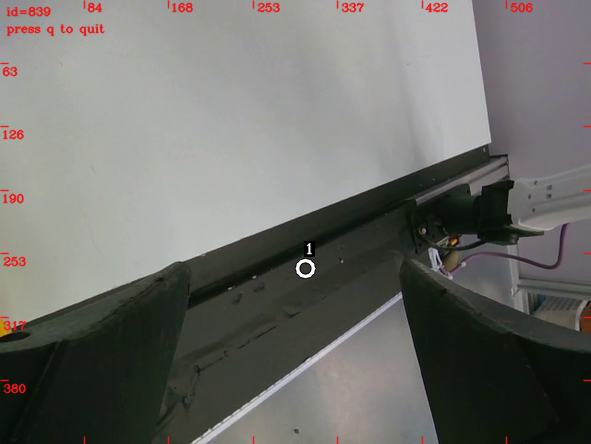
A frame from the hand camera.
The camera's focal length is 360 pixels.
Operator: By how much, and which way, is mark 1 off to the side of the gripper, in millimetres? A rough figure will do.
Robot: 10 millimetres right
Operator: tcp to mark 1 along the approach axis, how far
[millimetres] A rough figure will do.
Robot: approximately 146 millimetres
